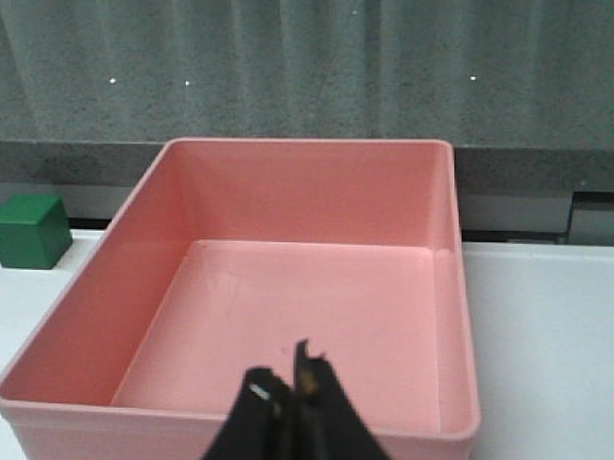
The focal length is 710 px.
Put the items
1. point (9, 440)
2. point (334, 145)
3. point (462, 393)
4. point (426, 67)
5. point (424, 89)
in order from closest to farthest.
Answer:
point (462, 393), point (9, 440), point (334, 145), point (424, 89), point (426, 67)

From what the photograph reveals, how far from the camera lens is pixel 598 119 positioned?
0.637 m

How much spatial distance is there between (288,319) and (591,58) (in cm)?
45.9

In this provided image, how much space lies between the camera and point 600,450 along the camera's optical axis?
0.443 m

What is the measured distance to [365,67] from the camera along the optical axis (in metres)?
0.788

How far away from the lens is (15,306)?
58.8cm

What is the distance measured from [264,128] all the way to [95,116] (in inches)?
6.84

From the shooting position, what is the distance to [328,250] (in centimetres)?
63.8

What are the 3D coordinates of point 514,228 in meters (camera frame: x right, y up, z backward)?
(0.184, 0.001, -0.645)

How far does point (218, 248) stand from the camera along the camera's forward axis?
64.3 cm

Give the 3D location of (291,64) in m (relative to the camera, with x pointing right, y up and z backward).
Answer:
(-0.018, 0.188, -0.809)

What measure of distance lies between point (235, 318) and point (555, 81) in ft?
1.335

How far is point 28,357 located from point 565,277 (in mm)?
420

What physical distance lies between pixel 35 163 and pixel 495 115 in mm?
425

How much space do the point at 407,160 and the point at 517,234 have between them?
0.443 feet

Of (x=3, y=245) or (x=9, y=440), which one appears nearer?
(x=9, y=440)

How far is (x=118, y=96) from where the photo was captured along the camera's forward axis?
2.416ft

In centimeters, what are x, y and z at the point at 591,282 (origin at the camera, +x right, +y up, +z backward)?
(22.9, -4.2, -59.0)

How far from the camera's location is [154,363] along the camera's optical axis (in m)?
0.513

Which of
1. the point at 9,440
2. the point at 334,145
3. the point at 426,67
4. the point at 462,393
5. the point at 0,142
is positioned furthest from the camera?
the point at 426,67

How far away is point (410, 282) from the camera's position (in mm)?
591

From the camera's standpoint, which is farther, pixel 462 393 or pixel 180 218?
pixel 180 218

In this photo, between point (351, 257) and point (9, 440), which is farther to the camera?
point (351, 257)
